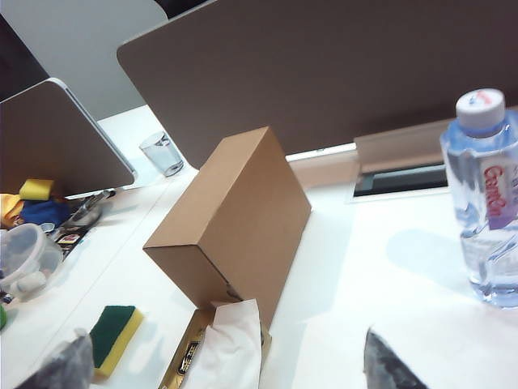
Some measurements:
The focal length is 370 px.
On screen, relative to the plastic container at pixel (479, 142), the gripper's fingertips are lower.
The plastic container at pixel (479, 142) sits 10 inches from the gripper's fingertips.
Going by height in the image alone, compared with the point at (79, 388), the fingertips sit higher.
